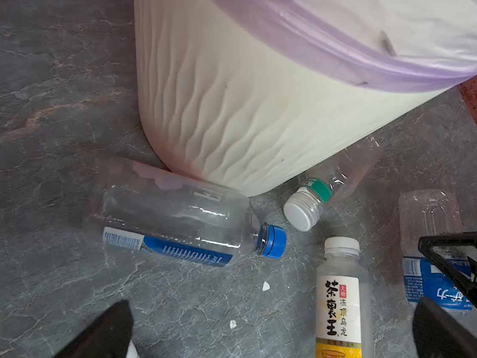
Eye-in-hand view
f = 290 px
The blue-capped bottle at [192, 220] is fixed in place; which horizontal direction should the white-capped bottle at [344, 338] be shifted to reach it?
left

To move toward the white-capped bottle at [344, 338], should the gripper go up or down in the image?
down

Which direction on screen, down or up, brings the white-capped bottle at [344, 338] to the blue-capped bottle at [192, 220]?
up

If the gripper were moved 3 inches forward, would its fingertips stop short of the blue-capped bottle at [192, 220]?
Yes.

